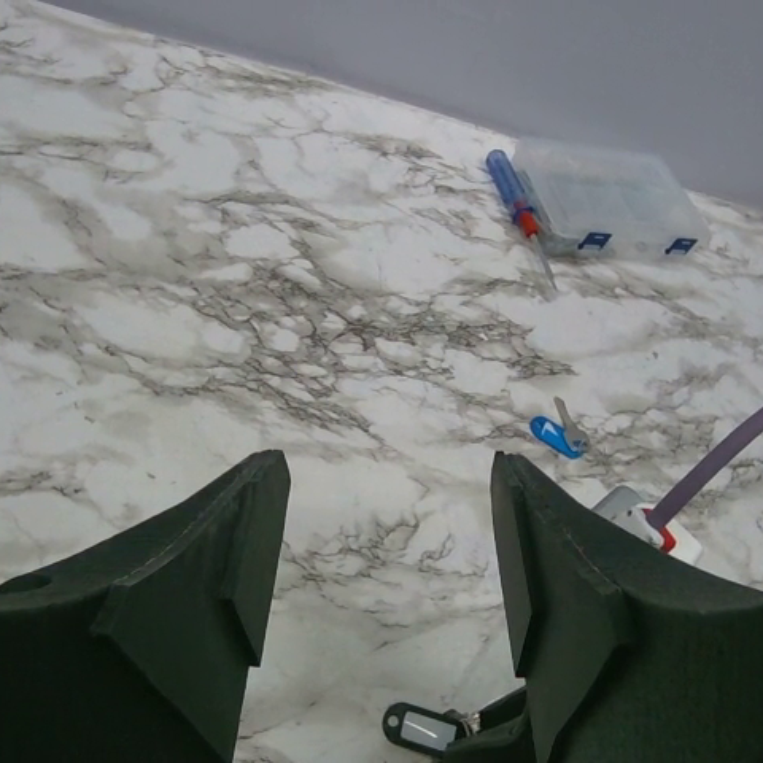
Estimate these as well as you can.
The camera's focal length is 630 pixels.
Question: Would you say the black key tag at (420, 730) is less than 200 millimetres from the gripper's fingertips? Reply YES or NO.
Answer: NO

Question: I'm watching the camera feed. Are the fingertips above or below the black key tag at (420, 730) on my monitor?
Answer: above

